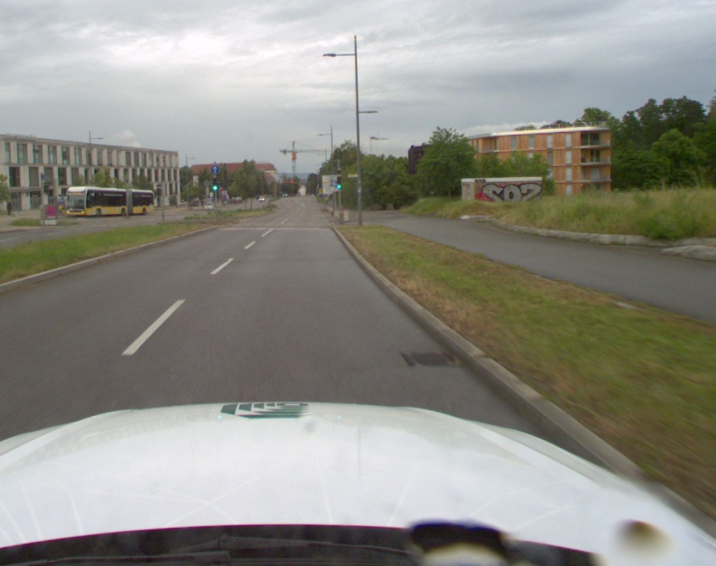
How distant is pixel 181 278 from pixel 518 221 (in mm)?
15520

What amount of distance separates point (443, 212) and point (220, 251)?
26.6m

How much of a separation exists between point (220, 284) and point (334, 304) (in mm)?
2452

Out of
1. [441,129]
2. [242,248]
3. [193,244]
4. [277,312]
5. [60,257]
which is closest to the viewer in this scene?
[277,312]

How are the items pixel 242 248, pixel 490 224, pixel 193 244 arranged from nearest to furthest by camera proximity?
pixel 242 248
pixel 193 244
pixel 490 224

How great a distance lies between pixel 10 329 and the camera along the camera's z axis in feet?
19.2

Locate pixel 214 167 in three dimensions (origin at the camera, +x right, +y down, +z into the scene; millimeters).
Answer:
(-9475, -7404, 33585)

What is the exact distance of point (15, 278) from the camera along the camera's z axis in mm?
8855

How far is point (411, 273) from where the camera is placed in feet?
33.5

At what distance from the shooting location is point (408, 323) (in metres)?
6.91

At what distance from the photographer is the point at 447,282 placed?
9.36m

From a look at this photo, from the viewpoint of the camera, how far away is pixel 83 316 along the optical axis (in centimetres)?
664

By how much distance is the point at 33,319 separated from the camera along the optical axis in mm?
6395

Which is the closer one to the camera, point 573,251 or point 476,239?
point 573,251

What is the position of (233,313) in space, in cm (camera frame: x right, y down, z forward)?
(-169, 40, 711)

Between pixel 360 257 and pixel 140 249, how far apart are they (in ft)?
23.8

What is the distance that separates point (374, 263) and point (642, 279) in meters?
4.93

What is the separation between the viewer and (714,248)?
1155cm

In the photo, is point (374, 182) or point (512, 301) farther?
point (374, 182)

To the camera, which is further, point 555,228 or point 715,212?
point 555,228

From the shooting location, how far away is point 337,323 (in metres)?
6.78

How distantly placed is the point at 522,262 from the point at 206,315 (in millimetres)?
7050

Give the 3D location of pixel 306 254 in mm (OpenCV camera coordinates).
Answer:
(-1445, -751, 14426)
